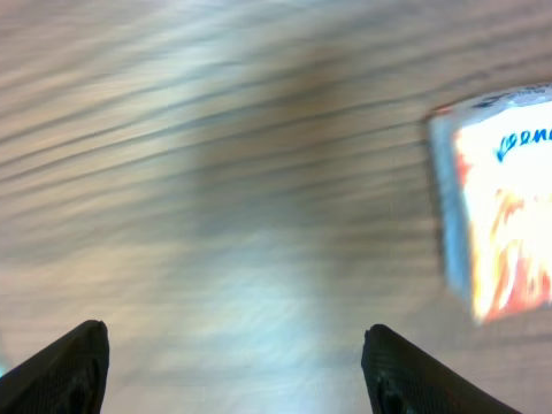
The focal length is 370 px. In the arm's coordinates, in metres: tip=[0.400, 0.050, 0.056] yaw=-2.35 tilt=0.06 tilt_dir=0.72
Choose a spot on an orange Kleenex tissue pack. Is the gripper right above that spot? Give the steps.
Orange Kleenex tissue pack: pixel (521, 138)
Going straight down, the gripper lands at: (248, 226)
Error right in the picture ≈ 0.095 m
Error up in the picture ≈ 0.040 m
Picture right, in the arm's axes = (cos(yaw), sin(yaw)) = (cos(-2.35), sin(-2.35)) = (-0.703, -0.711)
Picture up, in the arm's axes = (-sin(yaw), cos(yaw)) = (0.711, -0.703)
Move = error right · picture right + error up · picture up = 0.095 · (-0.703, -0.711) + 0.040 · (0.711, -0.703) = (-0.038, -0.096) m
New position = tip + move = (0.400, 0.050) + (-0.038, -0.096) = (0.362, -0.046) m
Distance to move = √((-0.038)² + (-0.096)²) = 0.103 m
Lined up (within 0.02 m)? 0.103 ≥ 0.02, so no
